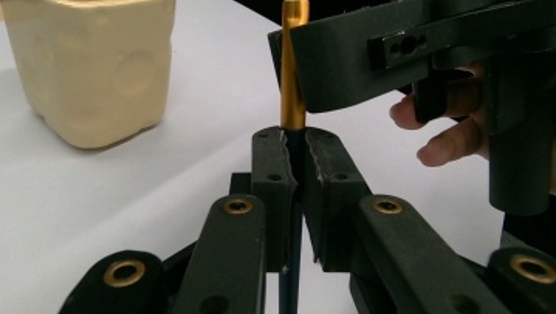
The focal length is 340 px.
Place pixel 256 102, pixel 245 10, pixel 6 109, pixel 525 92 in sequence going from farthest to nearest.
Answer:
1. pixel 245 10
2. pixel 256 102
3. pixel 6 109
4. pixel 525 92

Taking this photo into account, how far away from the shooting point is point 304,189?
0.101m

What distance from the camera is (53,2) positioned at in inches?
6.63

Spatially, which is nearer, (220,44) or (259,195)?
(259,195)

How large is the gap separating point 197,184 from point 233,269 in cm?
20.3

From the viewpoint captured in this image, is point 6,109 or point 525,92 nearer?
point 525,92

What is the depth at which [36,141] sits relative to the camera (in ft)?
0.775

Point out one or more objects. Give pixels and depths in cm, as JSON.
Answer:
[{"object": "gold-banded brush", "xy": [295, 87], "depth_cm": 9.0}]

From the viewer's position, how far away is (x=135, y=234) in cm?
20.8

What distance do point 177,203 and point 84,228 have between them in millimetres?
59

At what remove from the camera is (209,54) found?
0.396m

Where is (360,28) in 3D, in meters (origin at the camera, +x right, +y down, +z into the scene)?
(0.022, -0.034, 0.089)

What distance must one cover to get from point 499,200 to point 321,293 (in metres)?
0.117

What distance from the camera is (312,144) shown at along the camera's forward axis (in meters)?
0.096

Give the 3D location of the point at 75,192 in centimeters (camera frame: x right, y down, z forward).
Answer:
(-13.3, 2.3, 21.7)

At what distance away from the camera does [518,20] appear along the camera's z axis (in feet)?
0.280

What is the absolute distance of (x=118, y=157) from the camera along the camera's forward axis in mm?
248

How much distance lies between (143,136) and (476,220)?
0.308 m
